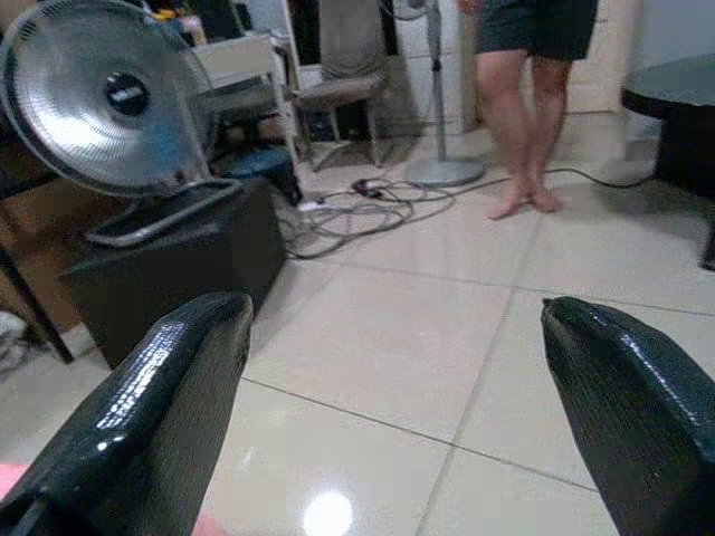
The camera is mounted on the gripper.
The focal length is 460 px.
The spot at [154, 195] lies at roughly 116 centimetres from the camera.
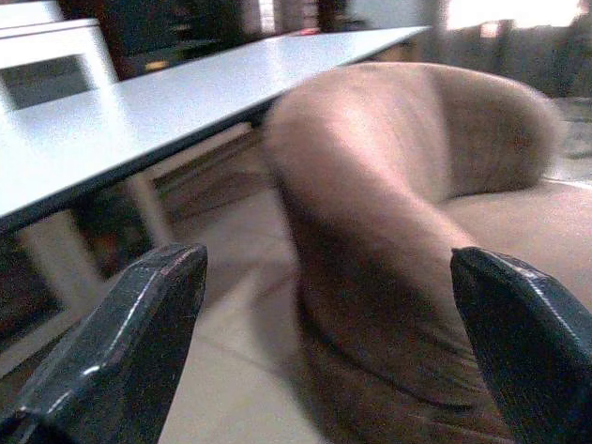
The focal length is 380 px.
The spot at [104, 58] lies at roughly 105 centimetres from the camera.
